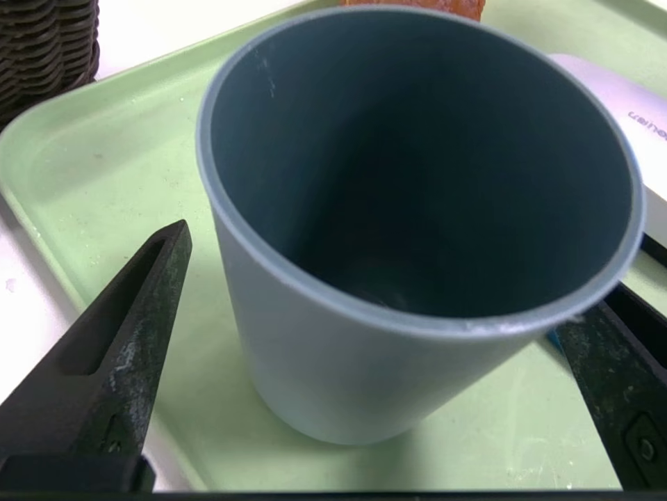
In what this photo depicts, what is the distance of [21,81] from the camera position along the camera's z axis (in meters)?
0.177

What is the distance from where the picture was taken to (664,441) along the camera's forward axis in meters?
0.074

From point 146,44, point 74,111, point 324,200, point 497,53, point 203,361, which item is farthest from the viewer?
point 146,44

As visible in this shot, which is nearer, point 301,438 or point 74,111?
point 301,438

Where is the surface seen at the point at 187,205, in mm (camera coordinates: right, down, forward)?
(-62, -19, 188)

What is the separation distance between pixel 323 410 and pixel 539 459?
9.2 cm

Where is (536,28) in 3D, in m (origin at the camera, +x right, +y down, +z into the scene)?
(0.131, -0.143, 0.292)

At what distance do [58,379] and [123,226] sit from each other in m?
0.121

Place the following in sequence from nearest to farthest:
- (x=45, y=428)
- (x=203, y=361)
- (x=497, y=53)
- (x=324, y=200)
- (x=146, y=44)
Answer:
(x=45, y=428) < (x=497, y=53) < (x=324, y=200) < (x=203, y=361) < (x=146, y=44)

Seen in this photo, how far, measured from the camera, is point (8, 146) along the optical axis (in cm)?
18.1

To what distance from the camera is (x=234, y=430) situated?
0.143 metres

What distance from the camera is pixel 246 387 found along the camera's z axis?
151 millimetres

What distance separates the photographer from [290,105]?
94mm

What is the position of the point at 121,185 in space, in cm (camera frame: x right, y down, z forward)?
(-9.1, -2.8, 19.1)

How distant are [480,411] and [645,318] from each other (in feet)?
0.261

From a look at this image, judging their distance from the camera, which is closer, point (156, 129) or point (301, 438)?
point (301, 438)

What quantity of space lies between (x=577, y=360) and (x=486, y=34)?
0.072 m

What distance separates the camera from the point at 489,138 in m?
0.103

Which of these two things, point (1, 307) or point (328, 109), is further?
point (1, 307)

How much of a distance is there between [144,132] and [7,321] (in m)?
0.100

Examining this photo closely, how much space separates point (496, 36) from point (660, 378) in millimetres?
68

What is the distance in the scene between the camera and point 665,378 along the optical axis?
7.5 cm

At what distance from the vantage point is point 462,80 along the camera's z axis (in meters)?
0.098
